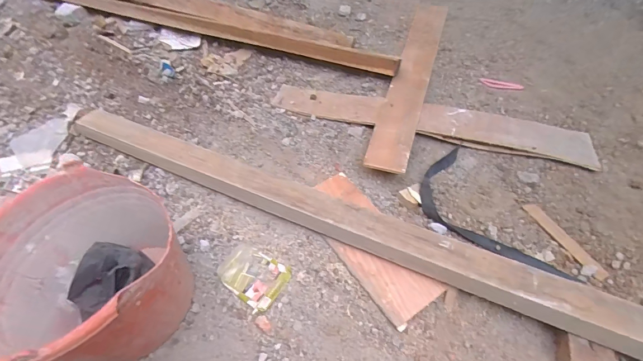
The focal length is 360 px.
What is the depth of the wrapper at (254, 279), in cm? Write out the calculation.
Opposite edges: (226, 257), (276, 297)
Actual size ≈ 11.0 cm
Apparent size = √((276 − 226)² + (297 − 257)²) = 64 px
Distance from the camera = focal length × actual size ÷ apparent size = 360 × 11.0 ÷ 64 = 61.9 cm
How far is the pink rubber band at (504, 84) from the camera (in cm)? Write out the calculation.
Opposite edges: (479, 81), (523, 89)
Actual size ≈ 11.1 cm
Apparent size = √((523 − 479)² + (89 − 81)²) = 45 px
Distance from the camera = focal length × actual size ÷ apparent size = 360 × 11.1 ÷ 45 = 88.8 cm
